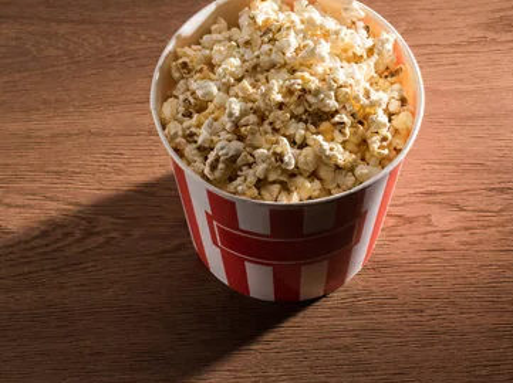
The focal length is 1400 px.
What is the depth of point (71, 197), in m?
1.064
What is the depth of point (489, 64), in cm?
116.1
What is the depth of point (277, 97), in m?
0.919
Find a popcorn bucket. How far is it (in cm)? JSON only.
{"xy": [284, 229], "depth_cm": 90.5}
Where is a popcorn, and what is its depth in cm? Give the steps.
Position in the image: (289, 101)
Edge pixels: (161, 109), (405, 98)
Apparent size = √((405 − 161)² + (109 − 98)²) = 244 px
Actual size ≈ 16.2 cm
Distance = focal length × actual size ÷ apparent size = 1400 × 16.2 ÷ 244 = 93.0 cm
